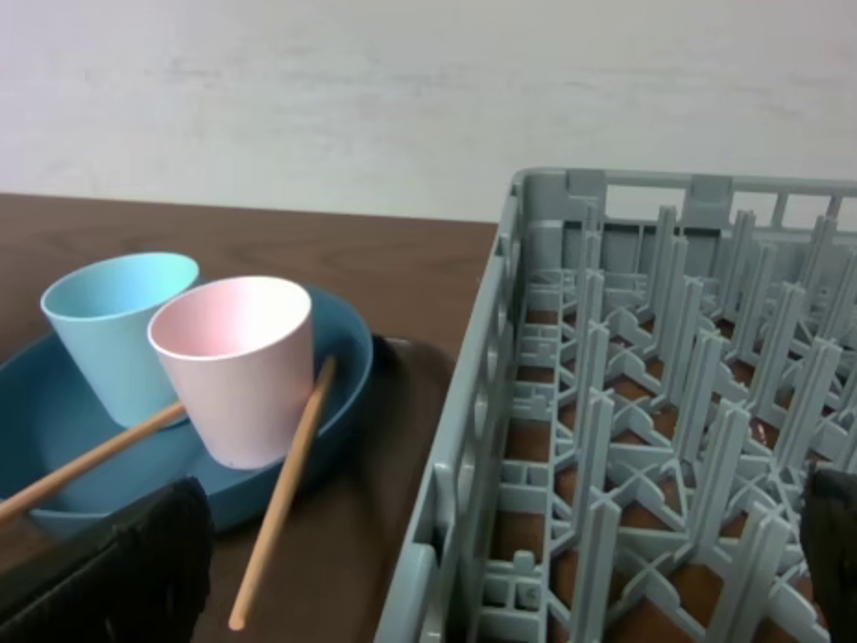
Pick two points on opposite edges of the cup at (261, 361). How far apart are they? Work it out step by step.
Real span ≈ 6.7 cm
Opposite edges: (183, 402), (311, 335)
Span in pixels = √((311 - 183)² + (402 - 335)²) = 144 px
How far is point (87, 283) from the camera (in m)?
0.334
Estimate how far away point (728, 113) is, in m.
0.543
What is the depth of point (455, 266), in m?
0.539
